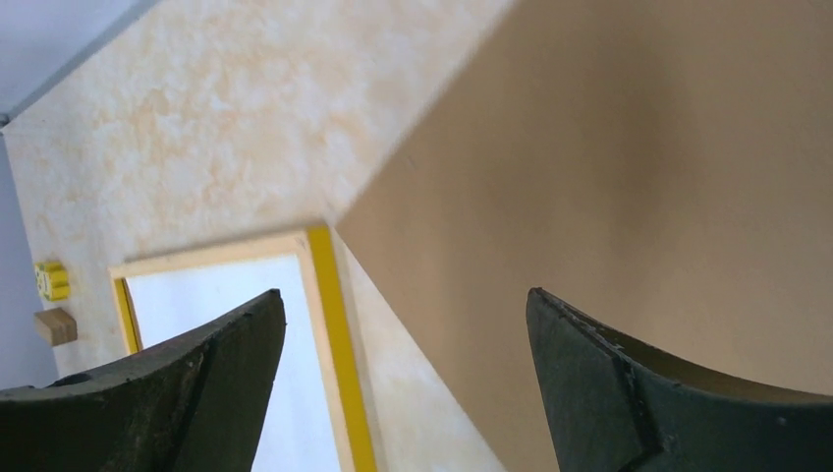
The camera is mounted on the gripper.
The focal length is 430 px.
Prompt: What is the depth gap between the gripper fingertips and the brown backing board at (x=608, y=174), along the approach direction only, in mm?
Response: Approximately 69 millimeters.

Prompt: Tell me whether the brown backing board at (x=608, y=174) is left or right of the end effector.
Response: Right, that's it.

